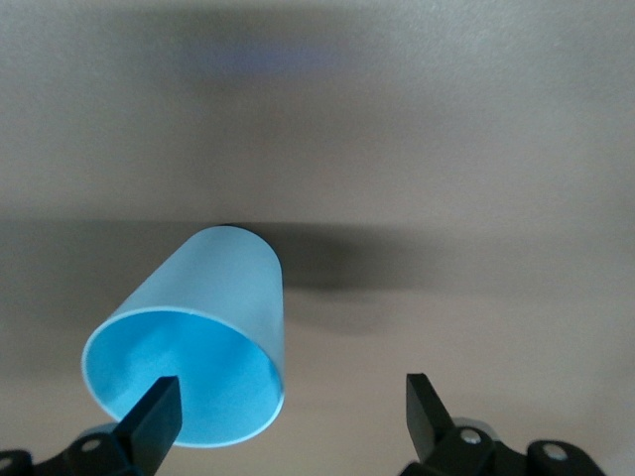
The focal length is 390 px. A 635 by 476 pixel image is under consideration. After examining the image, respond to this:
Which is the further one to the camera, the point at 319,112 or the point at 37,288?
the point at 37,288

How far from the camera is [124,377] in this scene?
0.168 metres

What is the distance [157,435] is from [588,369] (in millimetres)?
265

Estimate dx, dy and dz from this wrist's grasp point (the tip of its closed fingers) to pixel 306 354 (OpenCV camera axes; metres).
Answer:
(0.002, 0.016, 0.090)

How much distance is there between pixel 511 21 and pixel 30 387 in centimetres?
37.2

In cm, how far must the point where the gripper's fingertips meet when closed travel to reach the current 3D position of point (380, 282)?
8.3

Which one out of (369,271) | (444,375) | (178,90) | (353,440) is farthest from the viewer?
(353,440)

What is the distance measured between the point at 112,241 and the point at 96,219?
0.048ft

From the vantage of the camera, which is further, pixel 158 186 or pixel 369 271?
pixel 369 271

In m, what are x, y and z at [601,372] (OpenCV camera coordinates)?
(0.188, 0.089, 0.253)

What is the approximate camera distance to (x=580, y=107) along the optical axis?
0.174m

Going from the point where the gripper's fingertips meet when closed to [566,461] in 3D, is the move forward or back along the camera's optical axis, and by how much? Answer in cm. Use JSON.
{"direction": "back", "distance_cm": 7.3}

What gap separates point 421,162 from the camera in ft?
0.619

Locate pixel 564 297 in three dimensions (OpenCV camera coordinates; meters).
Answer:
(0.144, 0.035, 0.225)

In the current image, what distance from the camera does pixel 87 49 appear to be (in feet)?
0.552

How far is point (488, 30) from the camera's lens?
0.160 metres

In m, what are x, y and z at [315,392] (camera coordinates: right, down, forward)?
(-0.004, 0.108, 0.271)

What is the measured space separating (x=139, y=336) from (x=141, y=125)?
10.2 centimetres

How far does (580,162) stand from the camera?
0.186 metres

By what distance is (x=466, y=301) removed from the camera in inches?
9.02

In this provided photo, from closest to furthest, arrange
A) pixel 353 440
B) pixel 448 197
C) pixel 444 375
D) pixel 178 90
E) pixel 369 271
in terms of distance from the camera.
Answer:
pixel 178 90 → pixel 448 197 → pixel 369 271 → pixel 444 375 → pixel 353 440

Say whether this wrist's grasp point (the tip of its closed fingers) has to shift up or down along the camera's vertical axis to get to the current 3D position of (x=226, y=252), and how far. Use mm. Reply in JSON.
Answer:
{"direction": "up", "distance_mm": 54}

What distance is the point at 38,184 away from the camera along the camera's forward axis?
0.201 metres

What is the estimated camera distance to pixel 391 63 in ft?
0.550

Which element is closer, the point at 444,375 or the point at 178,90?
the point at 178,90

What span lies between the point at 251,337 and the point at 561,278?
18.2cm

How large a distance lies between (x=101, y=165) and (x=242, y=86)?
0.278 feet
